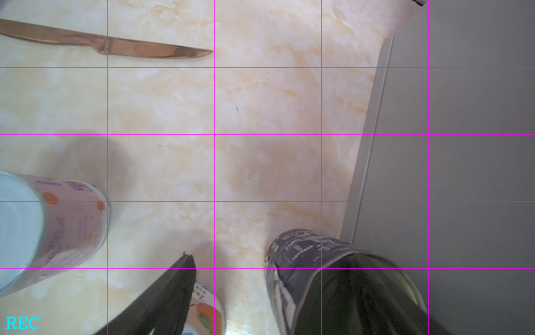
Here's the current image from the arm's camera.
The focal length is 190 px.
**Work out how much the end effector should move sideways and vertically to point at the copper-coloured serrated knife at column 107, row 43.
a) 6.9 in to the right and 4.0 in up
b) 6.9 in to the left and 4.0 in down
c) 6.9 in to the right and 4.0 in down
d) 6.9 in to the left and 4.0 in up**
d

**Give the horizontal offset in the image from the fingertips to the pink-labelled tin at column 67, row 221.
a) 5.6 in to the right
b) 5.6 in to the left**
b

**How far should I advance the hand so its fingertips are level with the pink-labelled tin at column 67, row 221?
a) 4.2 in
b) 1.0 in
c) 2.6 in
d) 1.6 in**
d

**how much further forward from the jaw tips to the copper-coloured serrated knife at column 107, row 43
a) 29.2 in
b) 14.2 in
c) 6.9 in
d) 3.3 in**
c

